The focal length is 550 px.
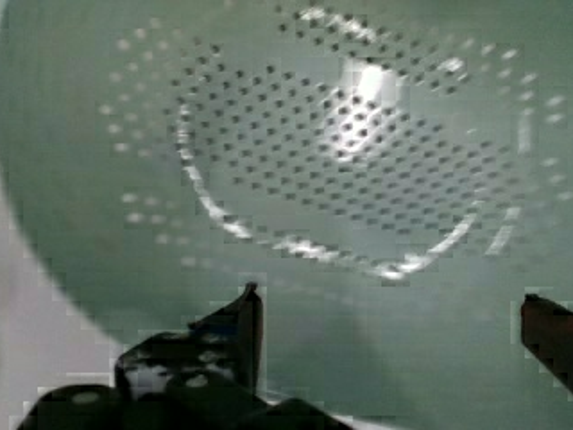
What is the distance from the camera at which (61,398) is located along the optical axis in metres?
0.098

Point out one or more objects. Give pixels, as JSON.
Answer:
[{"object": "strainer", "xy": [342, 153]}]

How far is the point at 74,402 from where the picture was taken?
3.78 inches

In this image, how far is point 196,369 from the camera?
0.350 feet

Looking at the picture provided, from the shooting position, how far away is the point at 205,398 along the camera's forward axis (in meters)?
0.097

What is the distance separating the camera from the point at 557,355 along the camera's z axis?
0.502 feet

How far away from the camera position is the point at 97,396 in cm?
9.6

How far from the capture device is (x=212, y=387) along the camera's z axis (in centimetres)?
10.0

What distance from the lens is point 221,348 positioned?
118mm
